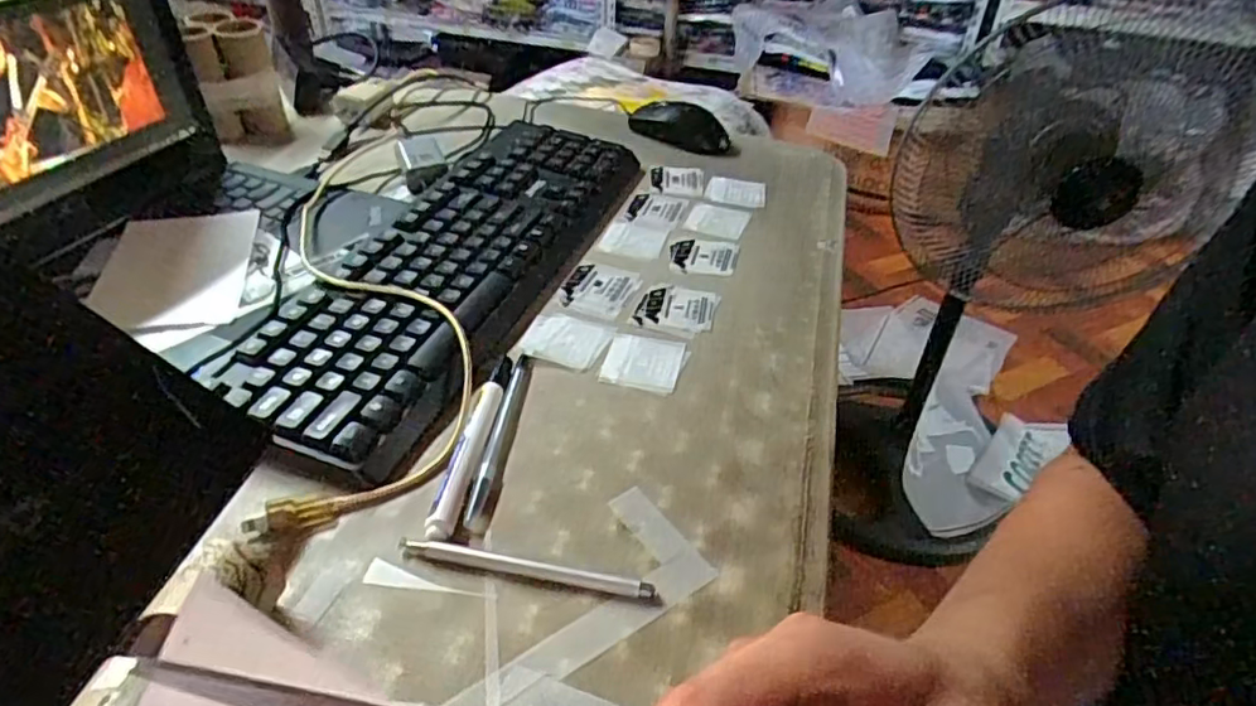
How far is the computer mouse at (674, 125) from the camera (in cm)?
75.5
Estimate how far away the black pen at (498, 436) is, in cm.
43.4
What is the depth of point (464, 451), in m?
0.414
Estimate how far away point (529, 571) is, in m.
0.358
